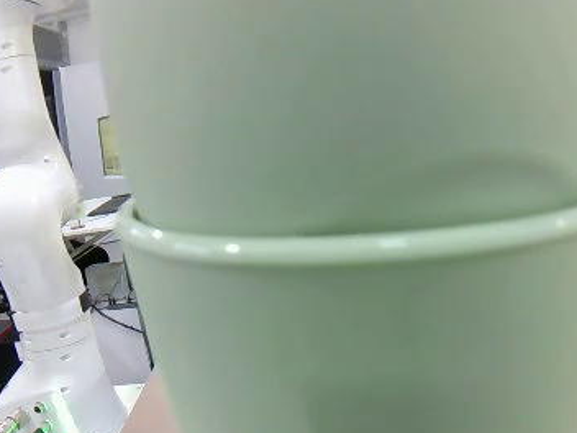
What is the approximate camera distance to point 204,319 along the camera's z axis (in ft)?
0.22

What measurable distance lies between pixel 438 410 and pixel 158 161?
0.141 ft

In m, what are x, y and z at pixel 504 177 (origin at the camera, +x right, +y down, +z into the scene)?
(0.022, -0.004, 0.057)

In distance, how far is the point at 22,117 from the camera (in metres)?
0.71

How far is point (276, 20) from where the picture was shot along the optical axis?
55 millimetres

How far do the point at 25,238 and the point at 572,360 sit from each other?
73.8 cm

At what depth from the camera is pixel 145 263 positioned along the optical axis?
0.07 m

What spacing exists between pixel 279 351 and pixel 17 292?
773 mm

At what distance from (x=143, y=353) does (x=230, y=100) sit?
2617mm

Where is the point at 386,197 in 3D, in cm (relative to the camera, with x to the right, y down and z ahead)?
(1.0, -0.2, 5.8)

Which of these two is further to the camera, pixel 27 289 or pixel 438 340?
pixel 27 289

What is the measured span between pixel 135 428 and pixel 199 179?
54.7 cm

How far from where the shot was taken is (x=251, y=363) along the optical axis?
6.6 centimetres

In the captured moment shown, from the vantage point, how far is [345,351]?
0.06 metres

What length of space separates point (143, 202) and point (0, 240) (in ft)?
2.32

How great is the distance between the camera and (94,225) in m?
2.49

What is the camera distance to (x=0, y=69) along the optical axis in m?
0.68

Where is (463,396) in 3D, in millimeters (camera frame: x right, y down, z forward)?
(20, 20, 62)

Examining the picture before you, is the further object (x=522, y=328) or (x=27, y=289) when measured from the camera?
(x=27, y=289)

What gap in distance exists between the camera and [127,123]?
70mm
